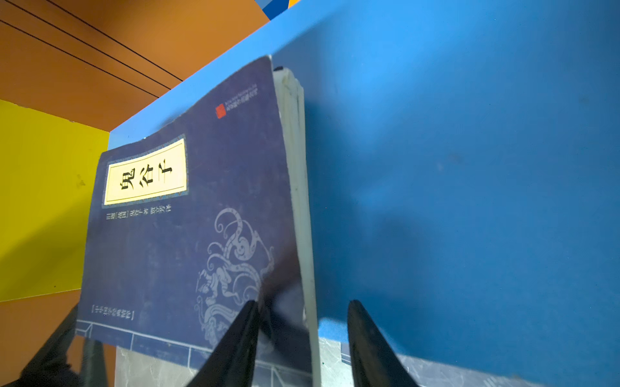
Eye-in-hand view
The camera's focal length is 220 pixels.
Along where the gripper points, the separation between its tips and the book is 43 millimeters.
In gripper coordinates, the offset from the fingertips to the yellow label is 111 millimeters to the left, 23 millimeters up and 84 millimeters forward.
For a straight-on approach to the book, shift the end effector 58 millimeters to the left and 18 millimeters up.
